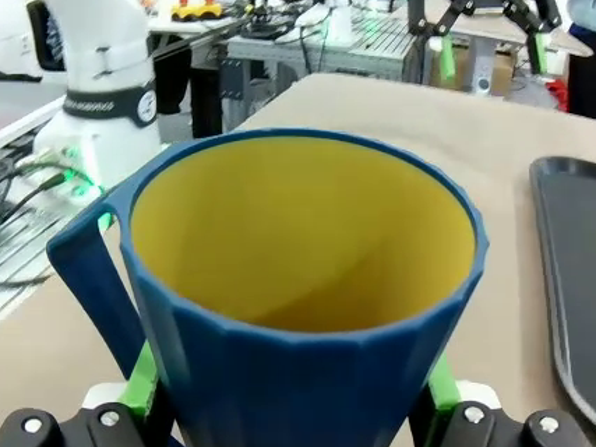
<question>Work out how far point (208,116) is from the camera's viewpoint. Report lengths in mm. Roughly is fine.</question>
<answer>Approx. 2210 millimetres</answer>
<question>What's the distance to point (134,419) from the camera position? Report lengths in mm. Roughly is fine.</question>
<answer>Approx. 98 millimetres</answer>
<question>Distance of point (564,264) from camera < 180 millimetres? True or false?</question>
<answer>False</answer>
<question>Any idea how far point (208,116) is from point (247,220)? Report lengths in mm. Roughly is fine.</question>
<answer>Approx. 2160 millimetres</answer>
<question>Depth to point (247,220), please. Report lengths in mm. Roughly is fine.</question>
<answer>Approx. 139 millimetres</answer>
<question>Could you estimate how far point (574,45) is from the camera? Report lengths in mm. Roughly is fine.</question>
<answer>Approx. 1283 millimetres</answer>
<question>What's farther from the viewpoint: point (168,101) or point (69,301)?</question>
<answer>Point (168,101)</answer>
